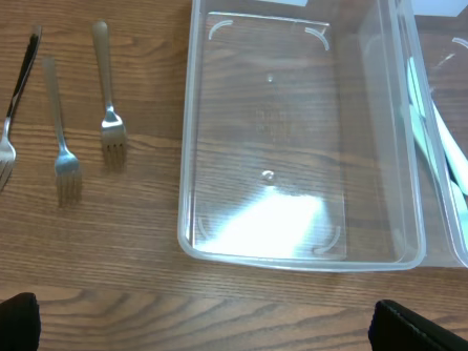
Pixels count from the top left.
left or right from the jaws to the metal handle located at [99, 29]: left
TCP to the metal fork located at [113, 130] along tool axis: 27.7 cm
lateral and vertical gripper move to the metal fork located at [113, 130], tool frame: 9.7 cm left, then 2.9 cm down
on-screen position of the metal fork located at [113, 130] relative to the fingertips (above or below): above
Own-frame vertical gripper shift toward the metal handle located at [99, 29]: up
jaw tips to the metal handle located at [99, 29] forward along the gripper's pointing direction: 36.4 cm
